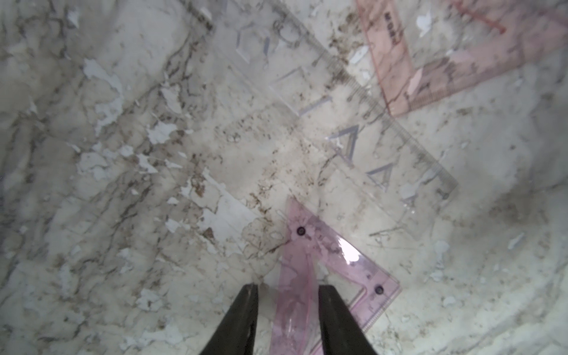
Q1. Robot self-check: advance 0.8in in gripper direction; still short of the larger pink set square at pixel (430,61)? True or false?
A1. true

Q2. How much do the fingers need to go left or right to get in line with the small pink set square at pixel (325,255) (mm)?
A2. 19mm to the right, more or less.

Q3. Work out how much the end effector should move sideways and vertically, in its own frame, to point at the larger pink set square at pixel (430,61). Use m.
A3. Go 0.062m to the right and 0.092m up.

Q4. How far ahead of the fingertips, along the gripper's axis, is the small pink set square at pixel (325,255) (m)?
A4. Looks like 0.009m.

